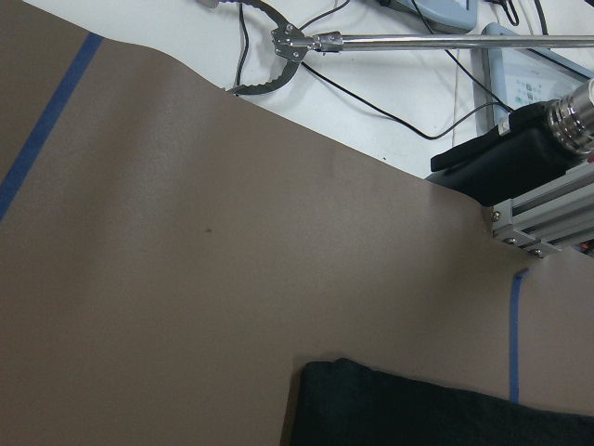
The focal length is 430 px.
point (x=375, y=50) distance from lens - 21.5 in
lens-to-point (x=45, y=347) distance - 9.4 in
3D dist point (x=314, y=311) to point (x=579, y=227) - 9.2 in
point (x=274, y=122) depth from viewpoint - 13.8 in
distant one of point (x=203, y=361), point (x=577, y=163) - point (x=577, y=163)
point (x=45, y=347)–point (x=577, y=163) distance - 16.1 in
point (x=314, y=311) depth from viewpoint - 12.2 in
